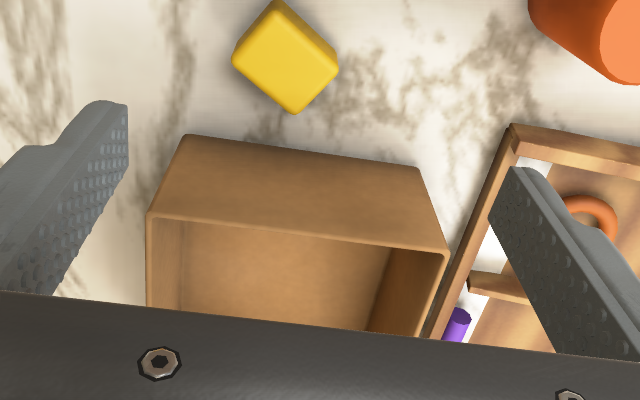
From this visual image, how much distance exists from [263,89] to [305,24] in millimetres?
36

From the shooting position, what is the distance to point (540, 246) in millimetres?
131

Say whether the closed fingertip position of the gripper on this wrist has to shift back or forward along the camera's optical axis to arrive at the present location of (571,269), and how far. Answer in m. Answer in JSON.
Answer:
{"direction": "back", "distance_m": 0.035}

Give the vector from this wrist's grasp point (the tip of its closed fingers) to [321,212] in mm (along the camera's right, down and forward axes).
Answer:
(0, 16, 75)

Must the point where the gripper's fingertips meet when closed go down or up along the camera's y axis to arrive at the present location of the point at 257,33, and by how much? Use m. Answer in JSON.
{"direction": "up", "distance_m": 0.060}

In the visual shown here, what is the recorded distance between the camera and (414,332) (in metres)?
0.248

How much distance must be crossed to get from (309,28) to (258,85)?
35mm

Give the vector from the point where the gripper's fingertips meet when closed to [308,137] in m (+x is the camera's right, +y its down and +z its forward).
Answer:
(-0.006, -0.023, 0.121)

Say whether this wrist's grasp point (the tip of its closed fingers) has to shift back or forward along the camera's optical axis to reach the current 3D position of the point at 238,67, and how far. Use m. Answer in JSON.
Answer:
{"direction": "forward", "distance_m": 0.071}

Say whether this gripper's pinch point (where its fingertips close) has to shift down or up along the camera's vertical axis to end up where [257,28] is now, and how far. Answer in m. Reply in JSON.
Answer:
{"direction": "up", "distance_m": 0.062}

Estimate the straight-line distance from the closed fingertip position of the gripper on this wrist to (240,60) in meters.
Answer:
0.092

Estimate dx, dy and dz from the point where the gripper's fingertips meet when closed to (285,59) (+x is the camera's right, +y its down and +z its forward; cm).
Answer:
(-1.5, -5.0, 6.9)

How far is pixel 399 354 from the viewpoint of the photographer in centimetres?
6.5

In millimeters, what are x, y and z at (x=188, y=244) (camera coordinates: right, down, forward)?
(-78, 27, 306)

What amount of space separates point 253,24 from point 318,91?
0.041m

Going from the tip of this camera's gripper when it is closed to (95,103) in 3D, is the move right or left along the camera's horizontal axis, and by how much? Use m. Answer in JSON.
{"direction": "left", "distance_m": 0.060}

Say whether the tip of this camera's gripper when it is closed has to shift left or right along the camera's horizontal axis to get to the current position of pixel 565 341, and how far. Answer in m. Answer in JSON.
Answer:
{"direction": "right", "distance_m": 0.055}

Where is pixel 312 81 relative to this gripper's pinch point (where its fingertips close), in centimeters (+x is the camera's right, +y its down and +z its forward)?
(-0.4, -4.2, 7.5)

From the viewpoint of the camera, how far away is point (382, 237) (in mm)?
220

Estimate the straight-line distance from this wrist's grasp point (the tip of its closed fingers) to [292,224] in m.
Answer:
0.068
